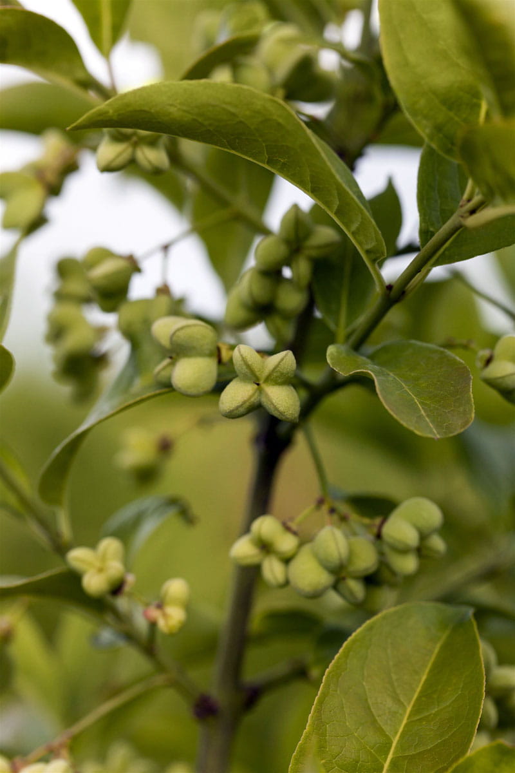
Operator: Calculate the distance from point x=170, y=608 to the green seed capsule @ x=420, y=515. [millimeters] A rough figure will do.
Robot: 56
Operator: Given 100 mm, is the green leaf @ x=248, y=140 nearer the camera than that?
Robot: No
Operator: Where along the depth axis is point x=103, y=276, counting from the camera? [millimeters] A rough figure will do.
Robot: 251
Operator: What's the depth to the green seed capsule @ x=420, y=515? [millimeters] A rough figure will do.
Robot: 235
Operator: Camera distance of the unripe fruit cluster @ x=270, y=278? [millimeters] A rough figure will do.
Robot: 233
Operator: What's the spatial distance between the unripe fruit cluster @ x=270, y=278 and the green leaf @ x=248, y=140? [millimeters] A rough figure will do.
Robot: 39
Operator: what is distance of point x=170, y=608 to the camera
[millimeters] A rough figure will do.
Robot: 245
